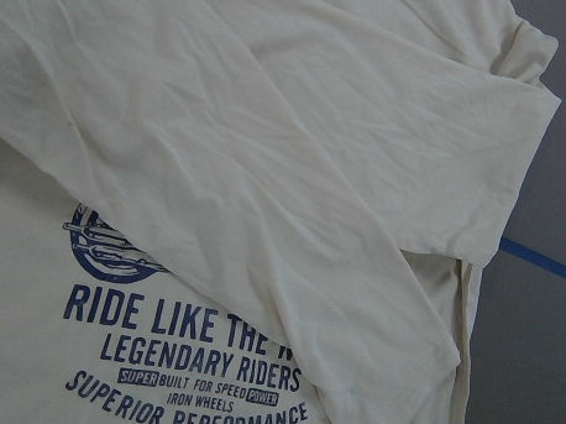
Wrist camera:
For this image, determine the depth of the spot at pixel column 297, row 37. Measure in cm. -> Roughly 34.0 centimeters.
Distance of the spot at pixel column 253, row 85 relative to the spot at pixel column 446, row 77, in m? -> Roughly 0.149 meters in a straight line.
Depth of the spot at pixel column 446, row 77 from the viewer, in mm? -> 393 millimeters or so.
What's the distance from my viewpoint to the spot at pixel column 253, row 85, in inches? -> The spot at pixel column 253, row 85 sits about 12.7 inches away.
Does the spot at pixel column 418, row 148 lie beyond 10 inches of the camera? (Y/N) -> Y
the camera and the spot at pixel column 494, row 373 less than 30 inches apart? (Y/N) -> Y
